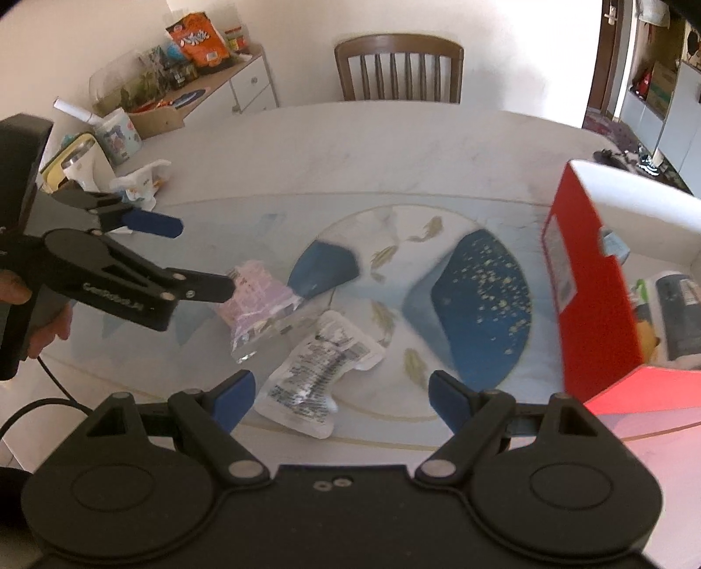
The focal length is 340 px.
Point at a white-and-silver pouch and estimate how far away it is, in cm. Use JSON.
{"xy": [316, 377], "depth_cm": 27.1}
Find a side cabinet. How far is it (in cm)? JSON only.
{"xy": [212, 107], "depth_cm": 69.2}
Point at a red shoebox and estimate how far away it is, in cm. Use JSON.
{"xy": [587, 297], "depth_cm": 20.9}
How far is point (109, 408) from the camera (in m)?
0.072
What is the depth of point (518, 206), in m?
0.343
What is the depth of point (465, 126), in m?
0.443
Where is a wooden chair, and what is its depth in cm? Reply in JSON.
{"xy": [399, 45], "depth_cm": 76.7}
